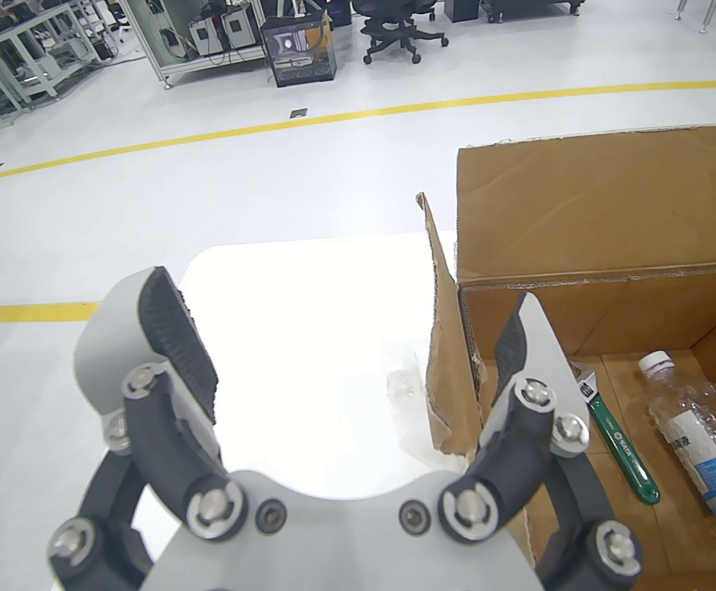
Taking depth into account, pixel x=25, y=78 and pixel x=261, y=138 are 3.33 metres apart.
Looking through the camera, pixel x=25, y=78 is about 3.07 metres away.
Relative to the camera, pixel x=325, y=29 sits at a depth of 2.30 metres.
Pixel x=457, y=58 lies at a distance from pixel x=325, y=29 of about 1.00 metres.
Pixel x=457, y=58 appears at a camera distance of 2.41 metres.
Relative to the camera, pixel x=261, y=138 sits at a depth of 2.08 metres.
